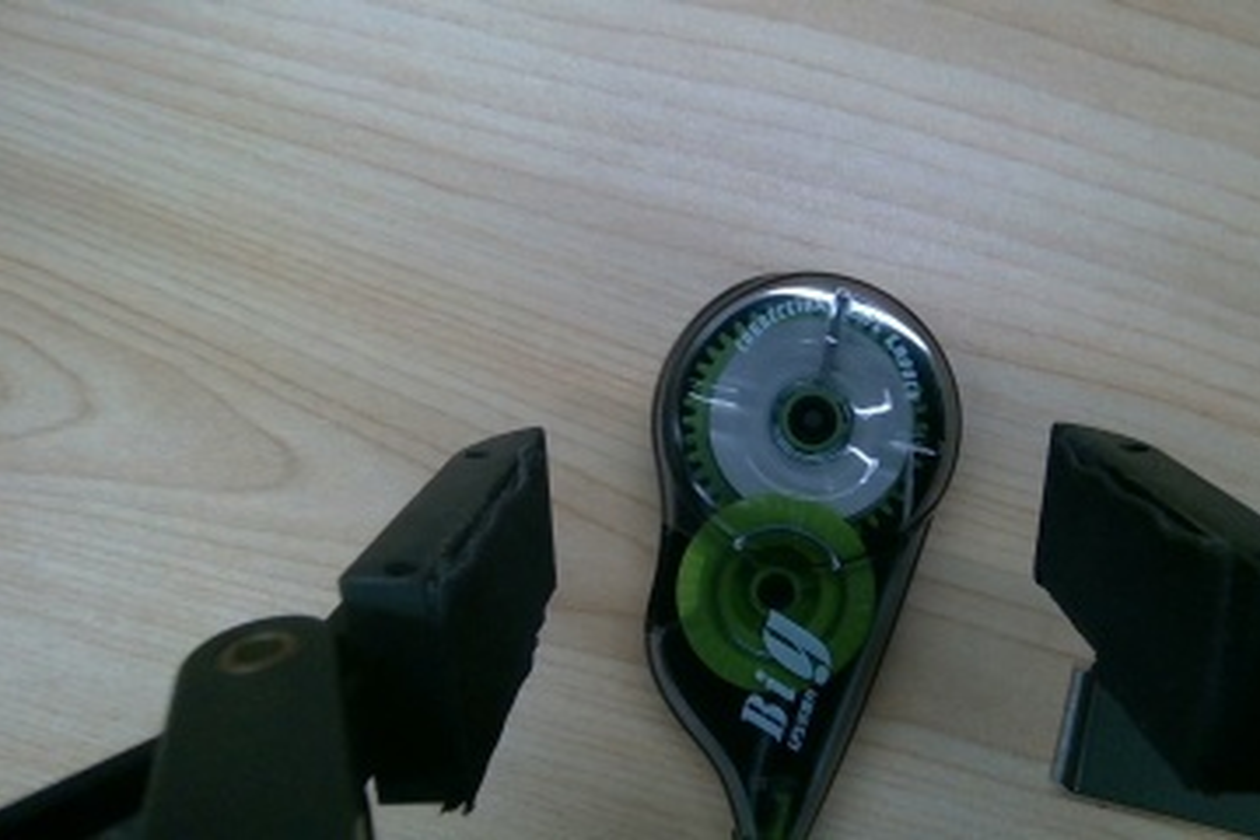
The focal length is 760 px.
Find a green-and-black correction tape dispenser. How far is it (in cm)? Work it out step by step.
Pixel: (803, 411)
Endpoints: (661, 552), (916, 560)
Apparent size = √((916 − 661)² + (560 − 552)²) = 255 px
Physical size ≈ 4.1 cm
Distance from the camera = focal length × physical size ÷ apparent size = 760 × 4.1 ÷ 255 = 12.2 cm
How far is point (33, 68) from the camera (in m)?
0.136
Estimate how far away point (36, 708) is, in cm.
12.5
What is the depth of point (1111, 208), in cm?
14.5
